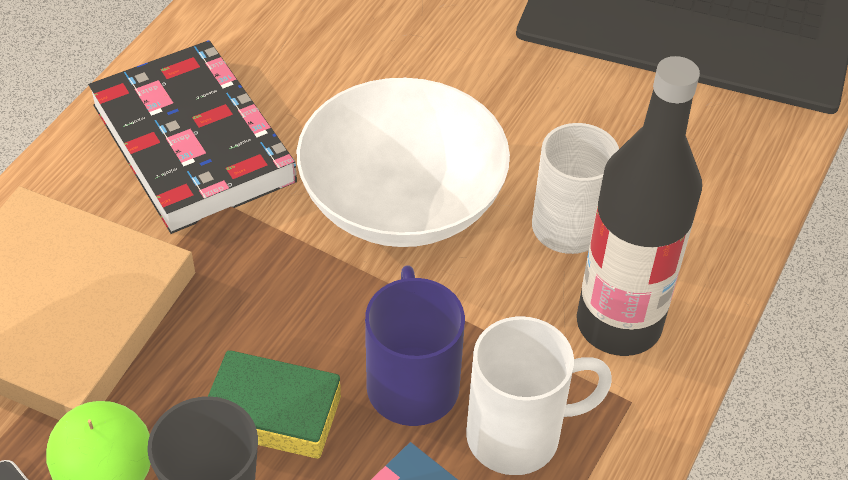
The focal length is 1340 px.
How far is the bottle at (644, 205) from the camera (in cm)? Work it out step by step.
Actual size ≈ 7.4 cm
Opposite edges: (599, 196), (694, 215)
Size in the image = √((694 - 599)² + (215 - 196)²) = 97 px
Distance from the camera = focal length × actual size / size in the image = 1340 × 7.4 / 97 = 102.2 cm
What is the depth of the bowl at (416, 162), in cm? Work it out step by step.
Actual size ≈ 19.1 cm
Opposite edges: (297, 162), (508, 162)
Size in the image = 508 - 297 = 211 px
Distance from the camera = focal length × actual size / size in the image = 1340 × 19.1 / 211 = 121.3 cm
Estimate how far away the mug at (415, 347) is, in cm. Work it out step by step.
Actual size ≈ 12.7 cm
Opposite edges: (415, 273), (415, 425)
Size in the image = 425 - 273 = 152 px
Distance from the camera = focal length × actual size / size in the image = 1340 × 12.7 / 152 = 112.0 cm
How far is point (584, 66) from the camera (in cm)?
137.3
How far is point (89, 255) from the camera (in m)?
1.162
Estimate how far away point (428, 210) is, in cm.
124.2
